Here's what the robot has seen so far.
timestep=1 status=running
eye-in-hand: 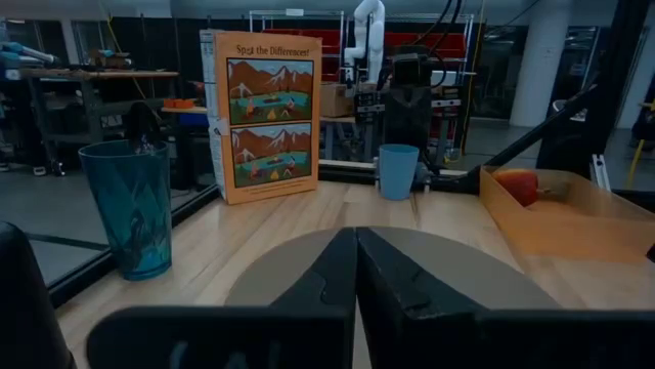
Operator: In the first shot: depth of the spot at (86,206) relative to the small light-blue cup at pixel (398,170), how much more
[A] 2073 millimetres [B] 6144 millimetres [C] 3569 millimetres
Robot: A
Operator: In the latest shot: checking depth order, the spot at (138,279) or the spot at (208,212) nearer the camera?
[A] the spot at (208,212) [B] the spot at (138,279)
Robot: B
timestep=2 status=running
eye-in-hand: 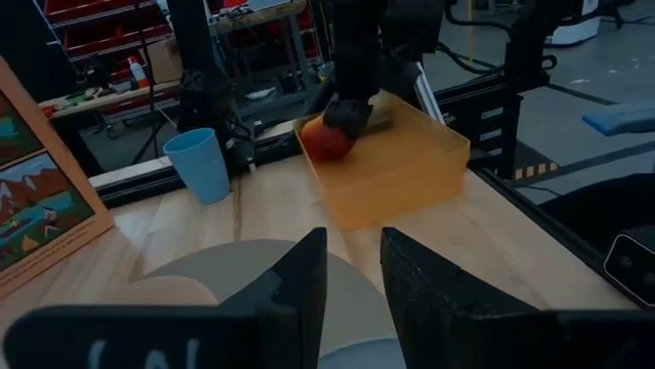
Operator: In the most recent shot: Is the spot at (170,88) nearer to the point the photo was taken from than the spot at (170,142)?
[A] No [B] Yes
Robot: A
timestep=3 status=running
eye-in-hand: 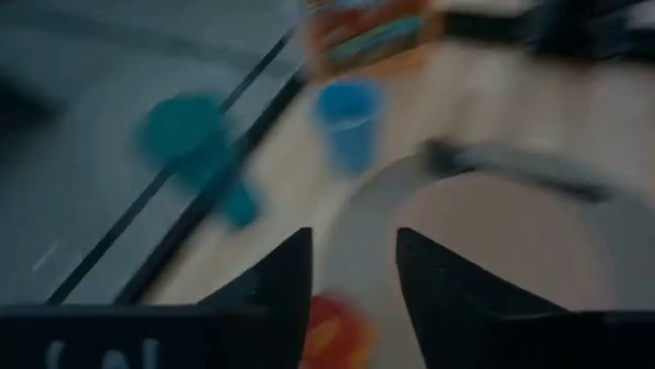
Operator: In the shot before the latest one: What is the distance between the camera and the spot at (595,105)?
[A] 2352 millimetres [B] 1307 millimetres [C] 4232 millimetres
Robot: A
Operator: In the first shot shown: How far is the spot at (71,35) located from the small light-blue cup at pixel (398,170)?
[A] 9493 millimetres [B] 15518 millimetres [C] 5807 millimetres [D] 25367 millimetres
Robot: C
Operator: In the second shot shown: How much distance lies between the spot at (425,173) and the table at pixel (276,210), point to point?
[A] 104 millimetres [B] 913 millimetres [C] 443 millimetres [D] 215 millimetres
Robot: D
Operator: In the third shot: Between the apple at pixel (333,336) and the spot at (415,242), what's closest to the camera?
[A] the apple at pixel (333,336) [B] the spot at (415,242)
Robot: B
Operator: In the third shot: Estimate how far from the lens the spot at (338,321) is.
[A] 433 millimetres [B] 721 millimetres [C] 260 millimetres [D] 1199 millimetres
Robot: C
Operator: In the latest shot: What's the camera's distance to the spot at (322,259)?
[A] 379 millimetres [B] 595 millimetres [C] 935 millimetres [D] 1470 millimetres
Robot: A
